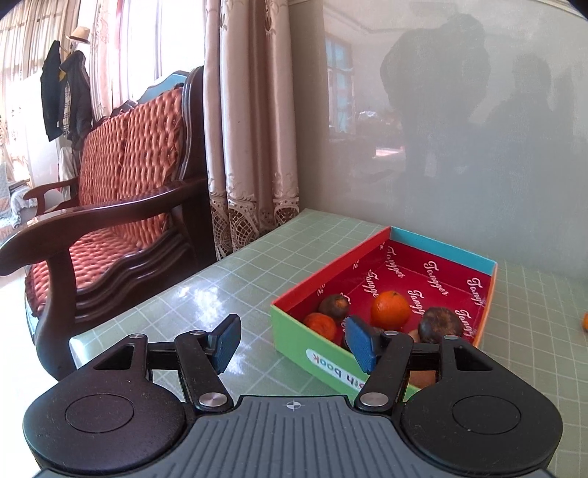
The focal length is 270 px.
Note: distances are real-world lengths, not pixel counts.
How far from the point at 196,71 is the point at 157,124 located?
226 mm

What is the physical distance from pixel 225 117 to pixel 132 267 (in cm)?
43.4

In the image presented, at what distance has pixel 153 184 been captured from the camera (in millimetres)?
737

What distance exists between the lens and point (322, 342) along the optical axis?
0.20 metres

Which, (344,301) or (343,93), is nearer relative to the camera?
(344,301)

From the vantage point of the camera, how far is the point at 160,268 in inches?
25.91

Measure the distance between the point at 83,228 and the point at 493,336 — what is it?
71.4cm

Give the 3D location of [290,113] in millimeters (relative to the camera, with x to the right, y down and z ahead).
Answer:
(-9, -310, 552)

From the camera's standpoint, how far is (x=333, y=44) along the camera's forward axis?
1.559ft

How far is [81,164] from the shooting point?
1461mm

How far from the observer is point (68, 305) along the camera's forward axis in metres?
0.45

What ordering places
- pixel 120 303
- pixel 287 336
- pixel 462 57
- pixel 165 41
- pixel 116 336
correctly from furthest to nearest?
pixel 165 41 > pixel 120 303 > pixel 462 57 > pixel 116 336 > pixel 287 336

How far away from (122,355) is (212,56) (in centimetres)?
62.8

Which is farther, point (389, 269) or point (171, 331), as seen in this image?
point (389, 269)

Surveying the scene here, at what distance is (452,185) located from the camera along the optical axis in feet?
1.52

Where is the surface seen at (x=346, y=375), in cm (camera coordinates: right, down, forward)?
(4.0, 9.4, 19.5)

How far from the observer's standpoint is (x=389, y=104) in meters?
0.47

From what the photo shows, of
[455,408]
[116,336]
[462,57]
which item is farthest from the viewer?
[462,57]

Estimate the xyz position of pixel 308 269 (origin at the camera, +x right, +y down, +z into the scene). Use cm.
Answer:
(2.1, 2.2, 39.9)

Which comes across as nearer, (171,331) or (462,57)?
(171,331)

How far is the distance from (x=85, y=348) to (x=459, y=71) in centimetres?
72.9

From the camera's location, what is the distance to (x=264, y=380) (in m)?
0.23

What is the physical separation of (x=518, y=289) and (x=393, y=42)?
51.4 cm
